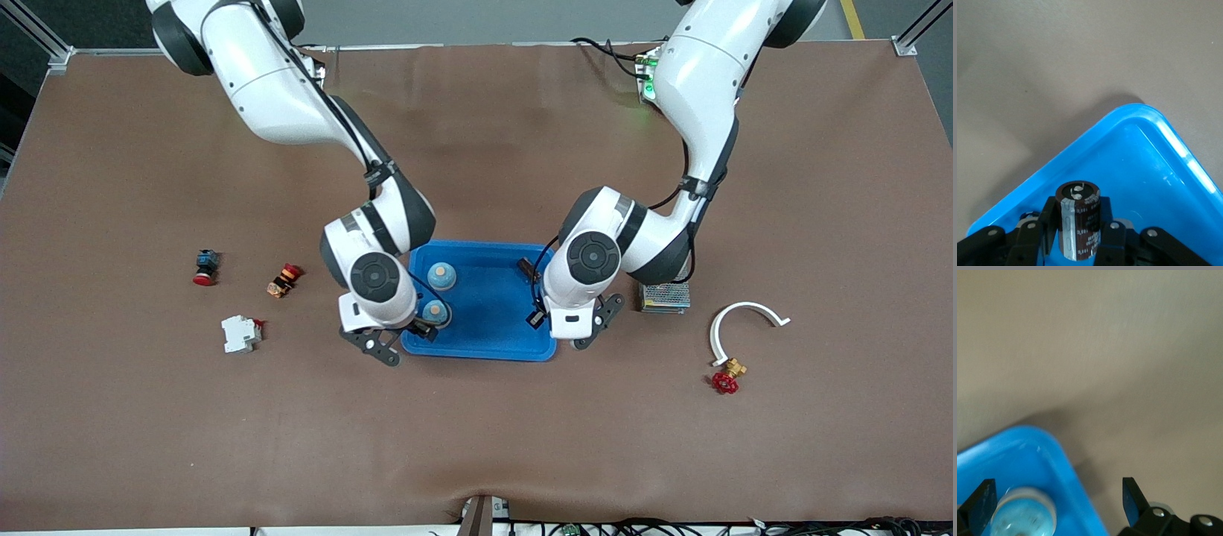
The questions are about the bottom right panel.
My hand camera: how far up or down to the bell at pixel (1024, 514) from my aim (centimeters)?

Down 4.4 cm

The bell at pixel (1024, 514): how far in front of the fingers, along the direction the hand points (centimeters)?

2.5 cm

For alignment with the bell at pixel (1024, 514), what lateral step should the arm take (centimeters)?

Left 3.4 cm

